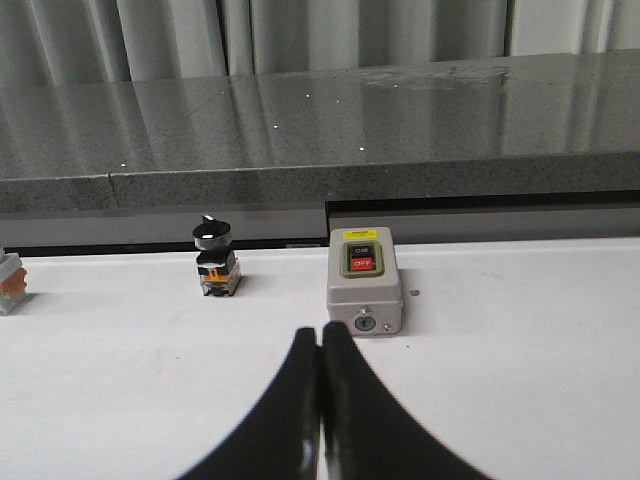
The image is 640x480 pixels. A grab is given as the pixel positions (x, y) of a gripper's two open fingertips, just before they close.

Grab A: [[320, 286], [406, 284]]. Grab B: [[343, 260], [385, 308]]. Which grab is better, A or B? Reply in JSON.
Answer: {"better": "A", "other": "too_narrow"}

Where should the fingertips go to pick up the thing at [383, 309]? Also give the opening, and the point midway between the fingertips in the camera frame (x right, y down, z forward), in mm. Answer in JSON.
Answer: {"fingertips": [[318, 283], [407, 281]], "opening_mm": 78, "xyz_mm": [40, 47, 428]}

